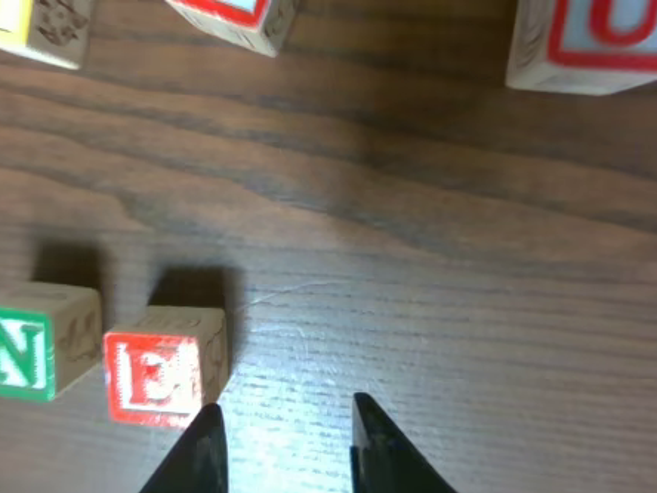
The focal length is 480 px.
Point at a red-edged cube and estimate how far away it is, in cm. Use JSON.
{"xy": [166, 353], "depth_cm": 14.1}
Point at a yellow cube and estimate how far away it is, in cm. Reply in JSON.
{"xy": [37, 28], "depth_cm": 13.5}
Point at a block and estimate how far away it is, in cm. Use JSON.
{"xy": [597, 46], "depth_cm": 11.0}
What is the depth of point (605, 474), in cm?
15.7
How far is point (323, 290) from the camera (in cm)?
16.2
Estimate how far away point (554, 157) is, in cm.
14.3
